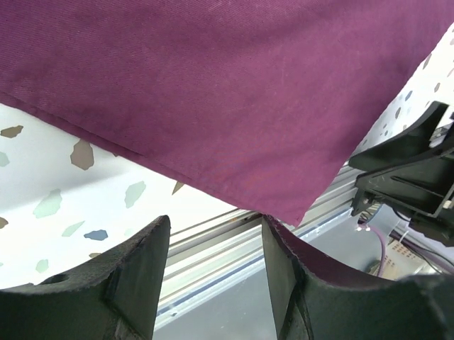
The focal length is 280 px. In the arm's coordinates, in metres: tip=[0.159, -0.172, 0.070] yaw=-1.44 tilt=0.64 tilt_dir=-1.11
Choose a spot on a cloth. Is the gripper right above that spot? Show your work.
Cloth: at (213, 92)
Going straight down, the gripper lands at: (168, 165)
Offset right in the image ≈ 0.037 m
Offset up in the image ≈ 0.043 m
Image right, in the arm's axes = (cos(yaw), sin(yaw)) = (cos(-1.44), sin(-1.44)) = (0.130, -0.991)
Image up, in the arm's axes = (-sin(yaw), cos(yaw)) = (0.991, 0.130)
Move = offset right · image right + offset up · image up = 0.037 · (0.130, -0.991) + 0.043 · (0.991, 0.130) = (0.047, -0.031) m
New position = tip + move = (0.159, -0.172) + (0.047, -0.031) = (0.206, -0.203) m
Distance to move = √(0.047² + (-0.031)²) = 0.056 m
Lined up (within 0.02 m)? 0.056 ≥ 0.02, so no
